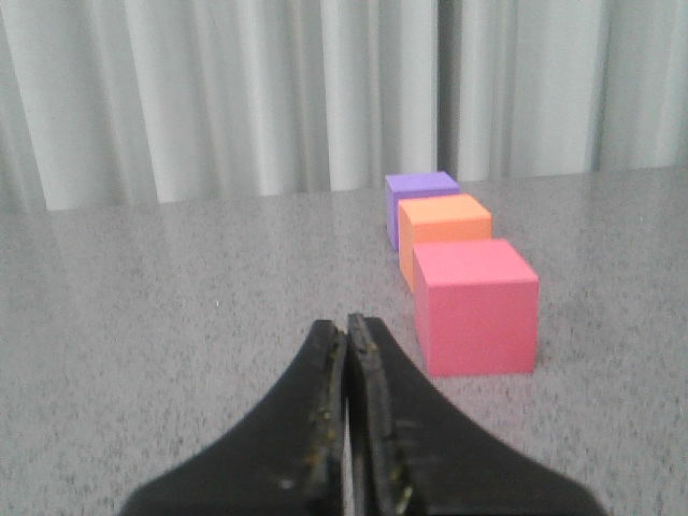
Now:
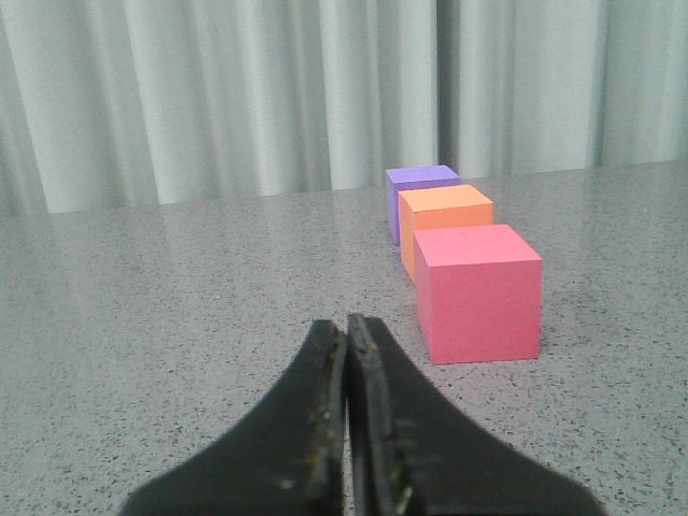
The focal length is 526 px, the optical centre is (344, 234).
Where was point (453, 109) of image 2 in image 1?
[452, 112]
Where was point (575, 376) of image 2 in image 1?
[569, 392]
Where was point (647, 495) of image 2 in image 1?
[637, 513]
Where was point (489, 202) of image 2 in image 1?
[488, 215]
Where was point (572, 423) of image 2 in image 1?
[566, 439]
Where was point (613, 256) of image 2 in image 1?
[609, 266]
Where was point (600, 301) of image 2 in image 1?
[595, 314]
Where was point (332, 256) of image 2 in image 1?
[331, 261]
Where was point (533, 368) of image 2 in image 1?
[529, 382]
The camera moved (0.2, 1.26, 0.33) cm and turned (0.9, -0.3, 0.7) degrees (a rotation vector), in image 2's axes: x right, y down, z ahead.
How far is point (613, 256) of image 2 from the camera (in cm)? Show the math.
Match in image 1: (609, 266)
Lens distortion: small
Without the rotation = (609, 266) rotated by (-0.9, 0.3, -0.7) degrees = (613, 271)
Parallax in y = 271 − 256 = 15 px
Pixels from centre = 271 − 234 = 37 px
Depth = (focal length × move down − pixels from centre × move ahead) ÷ parallax = (526 × 1.26 − 37 × 0.33) ÷ 15 = (662.76 − 12.21) ÷ 15 = 650.55 ÷ 15 = 43.4 cm
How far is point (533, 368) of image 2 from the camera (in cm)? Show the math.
Match in image 1: (529, 382)
Lens distortion: small
Without the rotation = (529, 382) rotated by (-0.9, 0.3, -0.7) degrees = (535, 389)
Parallax in y = 389 − 368 = 21 px
Pixels from centre = 389 − 234 = 155 px
Depth = (focal length × move down − pixels from centre × move ahead) ÷ parallax = (526 × 1.26 − 155 × 0.33) ÷ 21 = (662.76 − 51.15) ÷ 21 = 611.61 ÷ 21 = 29.1 cm
